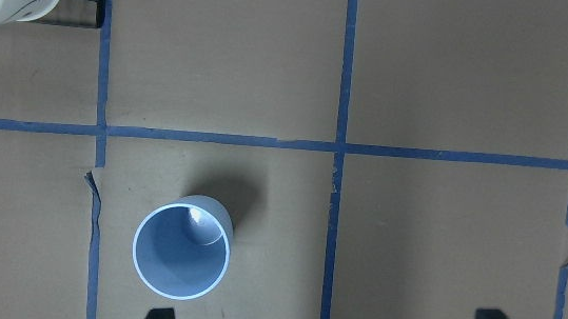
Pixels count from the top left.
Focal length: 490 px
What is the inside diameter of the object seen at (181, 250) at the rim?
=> 7.3 cm.
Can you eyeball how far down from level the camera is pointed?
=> 84 degrees.
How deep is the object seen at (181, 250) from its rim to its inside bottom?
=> 10.2 cm.
